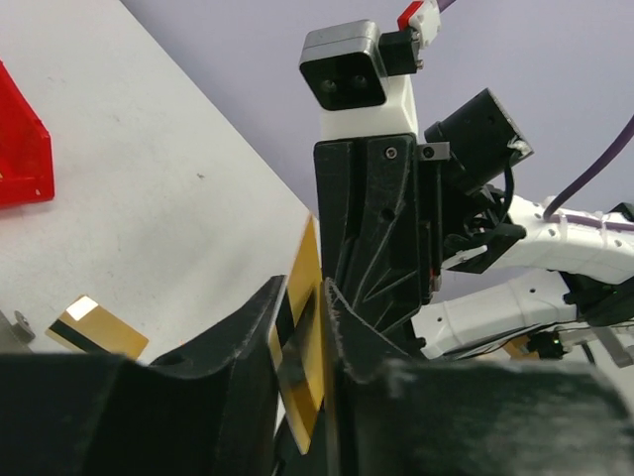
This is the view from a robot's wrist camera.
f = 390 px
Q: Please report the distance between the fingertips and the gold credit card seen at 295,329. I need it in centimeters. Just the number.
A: 2.2
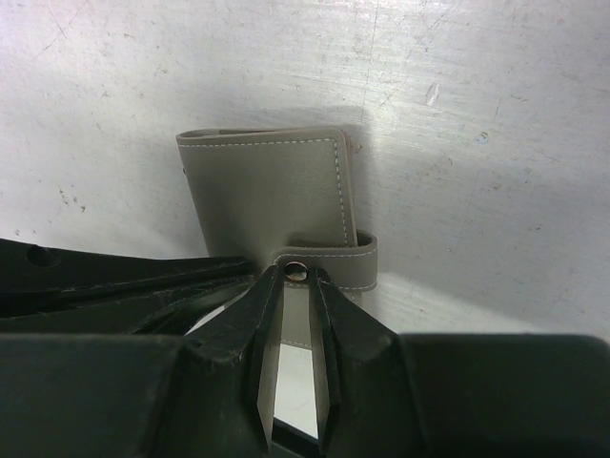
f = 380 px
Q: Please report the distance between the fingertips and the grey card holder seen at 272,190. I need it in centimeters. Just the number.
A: 3.5
